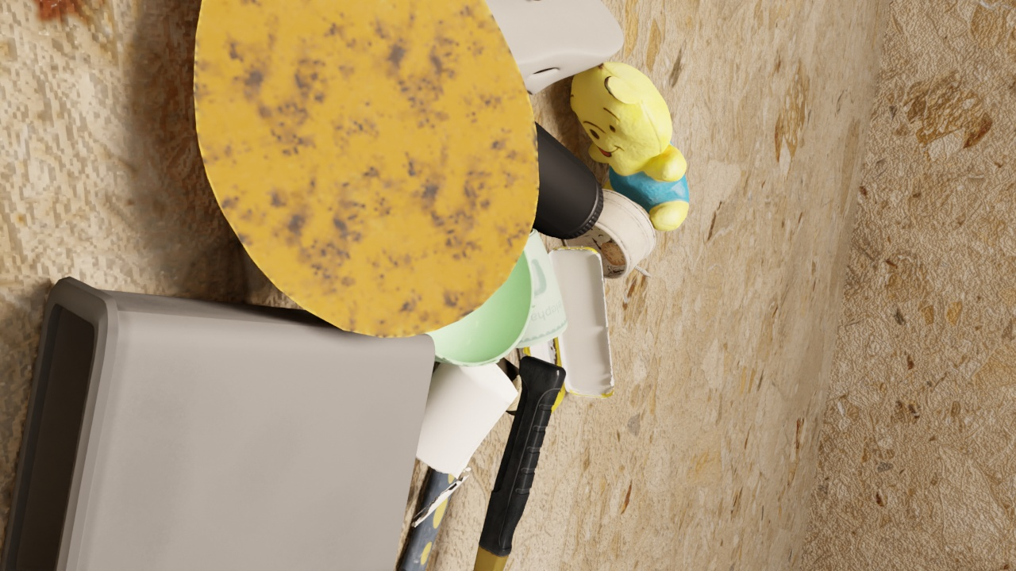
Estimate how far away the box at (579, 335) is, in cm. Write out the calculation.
Edges: (564, 246), (579, 396)
Physical size ≈ 17.5 cm
Size in the image = √((579 − 564)² + (396 − 246)²) = 151 px
Focal length ≈ 730 px
Depth = focal length × physical size ÷ size in the image = 730 × 17.5 ÷ 151 = 84.6 cm
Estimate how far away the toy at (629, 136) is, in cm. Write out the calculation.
Edges: (604, 63), (669, 231)
Physical size ≈ 20.1 cm
Size in the image = √((669 − 604)² + (231 − 63)²) = 180 px
Depth = focal length × physical size ÷ size in the image = 730 × 20.1 ÷ 180 = 81.5 cm
